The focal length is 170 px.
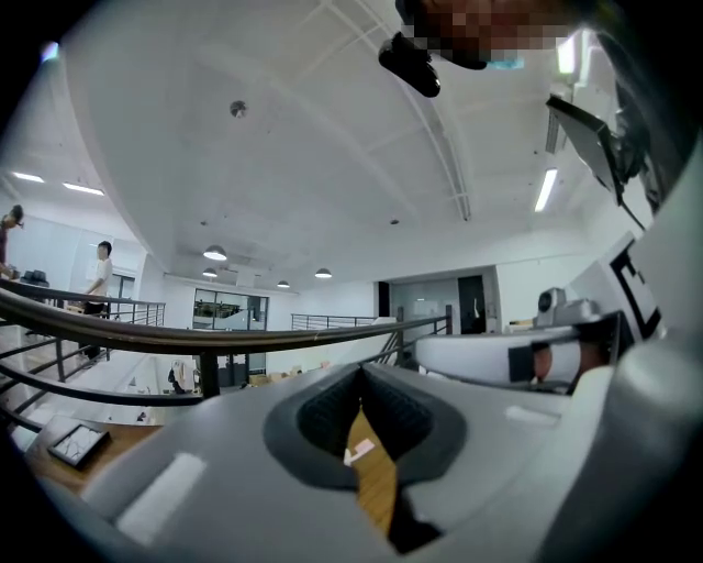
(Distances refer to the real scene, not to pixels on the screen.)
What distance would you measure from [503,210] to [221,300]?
9.793m

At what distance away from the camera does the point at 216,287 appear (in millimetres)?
5370

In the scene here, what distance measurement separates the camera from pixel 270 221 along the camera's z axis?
3956 mm

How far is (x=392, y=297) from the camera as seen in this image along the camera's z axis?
6571 millimetres

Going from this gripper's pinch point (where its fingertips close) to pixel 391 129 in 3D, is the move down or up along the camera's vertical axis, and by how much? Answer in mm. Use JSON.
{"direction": "up", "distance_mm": 2194}

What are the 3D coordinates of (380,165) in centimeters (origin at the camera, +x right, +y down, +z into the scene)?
(43.1, -200.3, 249.5)

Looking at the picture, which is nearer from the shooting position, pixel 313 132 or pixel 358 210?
pixel 313 132

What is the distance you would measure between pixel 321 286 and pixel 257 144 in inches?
206.22

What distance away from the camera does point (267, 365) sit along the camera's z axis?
21.904ft

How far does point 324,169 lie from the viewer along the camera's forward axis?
8.399 feet

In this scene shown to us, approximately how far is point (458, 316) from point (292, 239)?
6035 millimetres

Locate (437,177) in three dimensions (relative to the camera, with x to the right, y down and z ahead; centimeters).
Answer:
(153.6, -195.1, 261.8)

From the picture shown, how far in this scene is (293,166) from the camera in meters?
2.428

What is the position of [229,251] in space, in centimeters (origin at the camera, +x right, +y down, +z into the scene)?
(-446.1, -107.7, 497.3)

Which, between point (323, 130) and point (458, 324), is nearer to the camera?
point (323, 130)

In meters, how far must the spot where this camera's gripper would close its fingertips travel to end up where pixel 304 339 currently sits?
0.655

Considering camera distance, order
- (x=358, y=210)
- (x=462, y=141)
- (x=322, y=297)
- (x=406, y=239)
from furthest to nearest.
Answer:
1. (x=322, y=297)
2. (x=406, y=239)
3. (x=358, y=210)
4. (x=462, y=141)

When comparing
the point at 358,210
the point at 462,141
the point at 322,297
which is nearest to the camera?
the point at 462,141

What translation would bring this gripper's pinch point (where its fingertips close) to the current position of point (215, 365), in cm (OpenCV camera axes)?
(-46.7, 22.3, 30.5)

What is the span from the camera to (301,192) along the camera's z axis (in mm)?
3105

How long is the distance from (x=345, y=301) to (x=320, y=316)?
1355mm

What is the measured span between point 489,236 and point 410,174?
8.330 ft

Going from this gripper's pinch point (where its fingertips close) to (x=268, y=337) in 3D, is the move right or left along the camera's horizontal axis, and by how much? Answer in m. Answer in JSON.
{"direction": "left", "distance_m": 0.338}

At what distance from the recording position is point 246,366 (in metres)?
5.915

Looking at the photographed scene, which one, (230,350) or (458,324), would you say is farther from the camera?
(458,324)

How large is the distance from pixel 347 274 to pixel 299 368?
4.689m

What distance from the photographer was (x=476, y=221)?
3.561 meters
